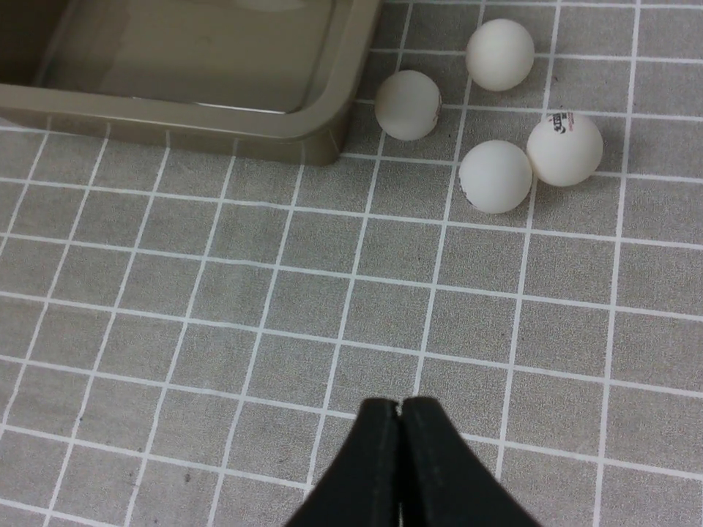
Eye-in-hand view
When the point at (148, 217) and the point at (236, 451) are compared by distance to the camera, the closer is the point at (236, 451).
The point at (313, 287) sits 15.7 inches from the camera.
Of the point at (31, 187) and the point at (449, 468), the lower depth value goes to the point at (449, 468).
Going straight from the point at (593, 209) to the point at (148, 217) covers 11.0 inches.
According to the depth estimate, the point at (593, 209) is 14.9 inches from the camera.
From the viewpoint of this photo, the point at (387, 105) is 15.4 inches away.
